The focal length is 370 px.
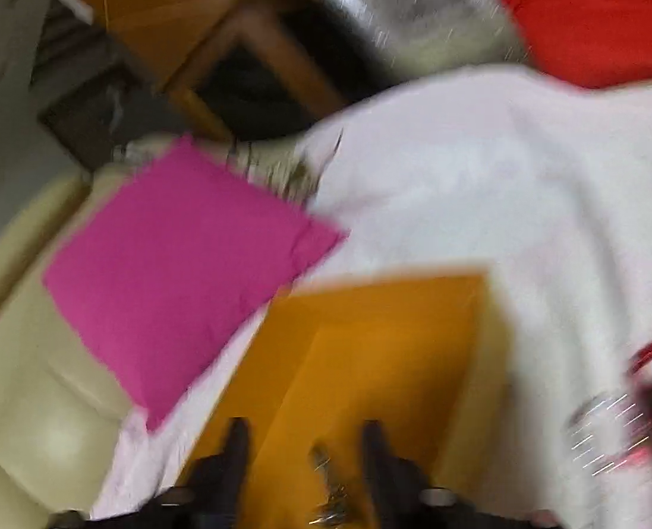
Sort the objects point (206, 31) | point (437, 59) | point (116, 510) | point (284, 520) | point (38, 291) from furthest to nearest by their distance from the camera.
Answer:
point (437, 59) → point (206, 31) → point (38, 291) → point (116, 510) → point (284, 520)

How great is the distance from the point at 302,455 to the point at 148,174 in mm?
517

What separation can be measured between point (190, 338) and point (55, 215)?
0.541 m

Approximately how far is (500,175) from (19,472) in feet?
2.925

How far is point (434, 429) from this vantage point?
0.204 meters

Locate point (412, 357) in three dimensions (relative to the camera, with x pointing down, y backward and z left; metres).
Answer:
(0.067, -0.259, -0.065)

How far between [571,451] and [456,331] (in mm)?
122

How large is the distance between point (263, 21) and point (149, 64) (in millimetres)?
405

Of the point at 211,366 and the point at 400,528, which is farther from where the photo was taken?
the point at 211,366

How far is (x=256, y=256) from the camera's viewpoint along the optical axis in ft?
1.563

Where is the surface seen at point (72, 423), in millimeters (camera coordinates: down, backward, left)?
(241, -449, 415)

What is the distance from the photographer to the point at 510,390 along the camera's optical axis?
197 mm

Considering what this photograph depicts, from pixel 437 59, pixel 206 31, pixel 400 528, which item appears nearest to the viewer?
pixel 400 528

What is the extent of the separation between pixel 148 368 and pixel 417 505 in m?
0.443

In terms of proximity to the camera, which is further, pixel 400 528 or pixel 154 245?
pixel 154 245

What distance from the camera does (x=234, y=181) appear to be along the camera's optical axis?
55.0 cm

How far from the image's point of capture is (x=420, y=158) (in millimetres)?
491

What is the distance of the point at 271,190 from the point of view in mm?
563

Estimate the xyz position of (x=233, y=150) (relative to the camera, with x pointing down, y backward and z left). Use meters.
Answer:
(-0.263, -0.780, 0.202)

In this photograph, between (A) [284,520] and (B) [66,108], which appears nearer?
(A) [284,520]

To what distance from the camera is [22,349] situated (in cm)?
52.9

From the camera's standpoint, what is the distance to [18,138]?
3.020 m

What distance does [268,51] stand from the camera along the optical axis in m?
0.763
